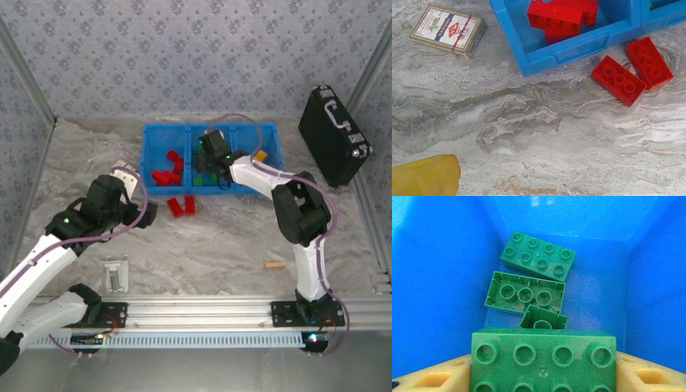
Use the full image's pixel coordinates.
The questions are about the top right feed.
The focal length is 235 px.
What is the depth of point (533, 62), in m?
0.262
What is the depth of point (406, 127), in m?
0.293
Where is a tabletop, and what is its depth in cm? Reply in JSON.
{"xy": [557, 138], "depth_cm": 28.8}
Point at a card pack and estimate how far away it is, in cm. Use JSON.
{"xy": [447, 29], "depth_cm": 32.2}
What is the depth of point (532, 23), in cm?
29.0
